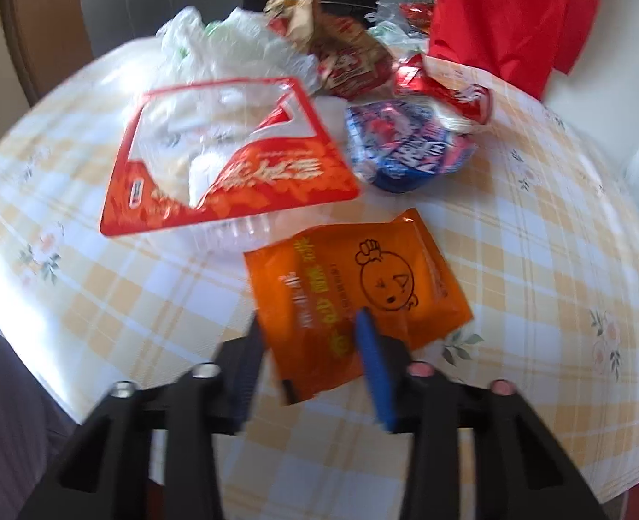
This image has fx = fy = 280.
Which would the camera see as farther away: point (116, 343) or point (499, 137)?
Point (499, 137)
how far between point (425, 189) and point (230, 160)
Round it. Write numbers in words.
Five inches
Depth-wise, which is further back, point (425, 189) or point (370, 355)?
Point (425, 189)
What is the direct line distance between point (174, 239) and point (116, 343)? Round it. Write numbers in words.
Three inches
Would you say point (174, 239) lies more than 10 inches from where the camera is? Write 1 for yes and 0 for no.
0
